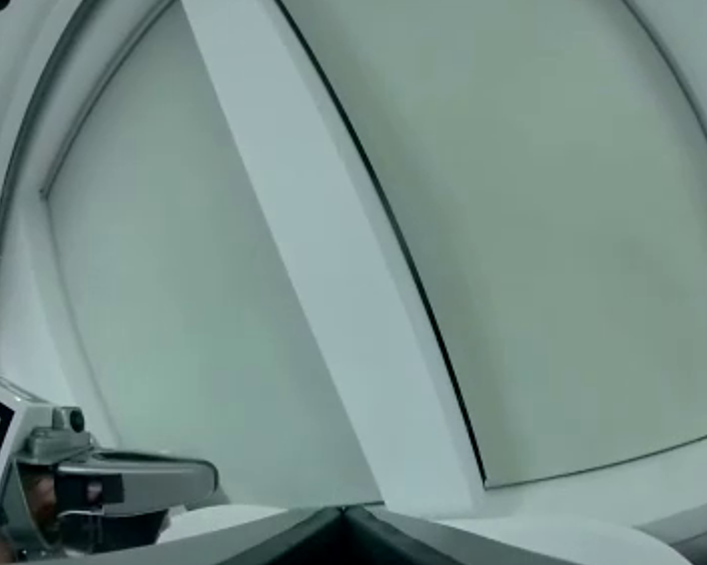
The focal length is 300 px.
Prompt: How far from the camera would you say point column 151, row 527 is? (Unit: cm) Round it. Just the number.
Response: 15

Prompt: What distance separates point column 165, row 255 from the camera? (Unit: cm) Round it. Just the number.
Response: 104

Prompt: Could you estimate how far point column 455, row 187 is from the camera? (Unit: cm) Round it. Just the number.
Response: 71

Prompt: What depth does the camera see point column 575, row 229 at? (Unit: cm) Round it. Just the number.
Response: 61

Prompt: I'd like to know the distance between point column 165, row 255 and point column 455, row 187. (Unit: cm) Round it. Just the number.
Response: 99

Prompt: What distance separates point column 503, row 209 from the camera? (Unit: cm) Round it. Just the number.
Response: 67

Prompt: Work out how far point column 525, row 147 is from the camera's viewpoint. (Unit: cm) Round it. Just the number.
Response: 65

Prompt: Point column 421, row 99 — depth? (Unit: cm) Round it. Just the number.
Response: 72

